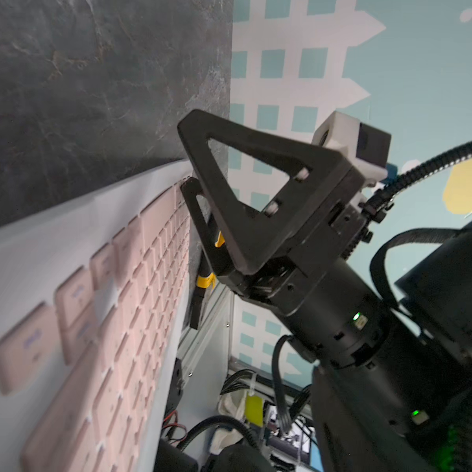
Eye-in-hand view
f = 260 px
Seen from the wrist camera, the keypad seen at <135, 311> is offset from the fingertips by 3.3 centimeters to the left.
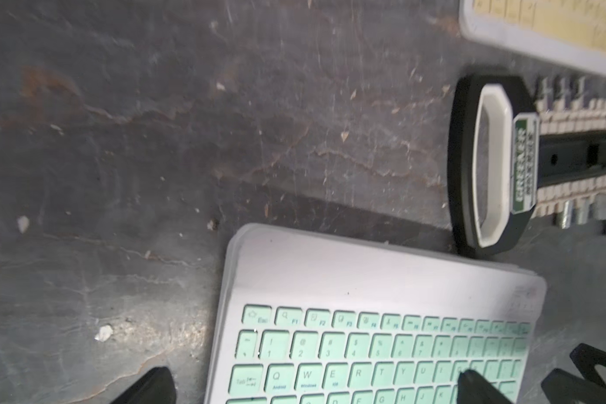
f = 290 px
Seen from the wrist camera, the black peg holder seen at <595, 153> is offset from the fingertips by 26.7 centimeters to the right.
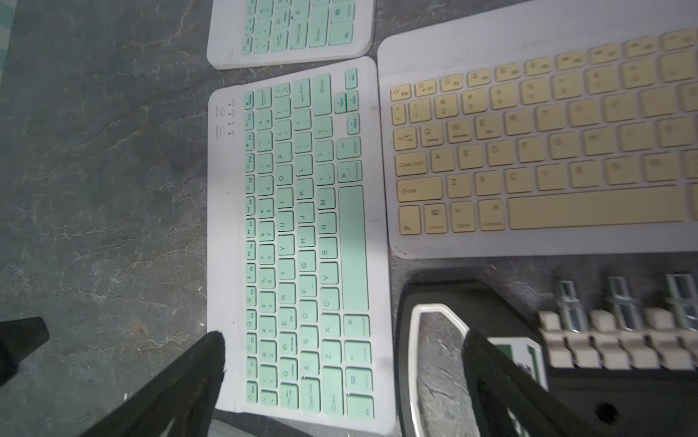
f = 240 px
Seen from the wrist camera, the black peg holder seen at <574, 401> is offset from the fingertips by 12.7 centimeters to the right.
